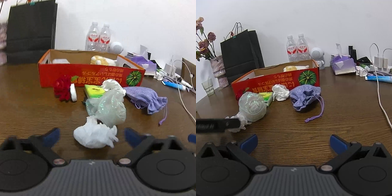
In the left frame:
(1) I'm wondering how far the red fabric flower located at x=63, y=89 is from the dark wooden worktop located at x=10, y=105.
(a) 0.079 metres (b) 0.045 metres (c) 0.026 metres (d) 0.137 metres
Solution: d
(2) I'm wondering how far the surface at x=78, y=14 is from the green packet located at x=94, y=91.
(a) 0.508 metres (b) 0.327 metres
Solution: a
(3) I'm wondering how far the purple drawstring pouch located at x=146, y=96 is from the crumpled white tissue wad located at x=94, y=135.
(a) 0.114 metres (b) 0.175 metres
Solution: b
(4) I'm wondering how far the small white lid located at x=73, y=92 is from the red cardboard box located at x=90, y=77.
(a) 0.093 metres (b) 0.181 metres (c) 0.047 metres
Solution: a
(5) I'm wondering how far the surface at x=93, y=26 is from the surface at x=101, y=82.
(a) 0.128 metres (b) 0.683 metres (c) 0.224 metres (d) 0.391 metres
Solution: d
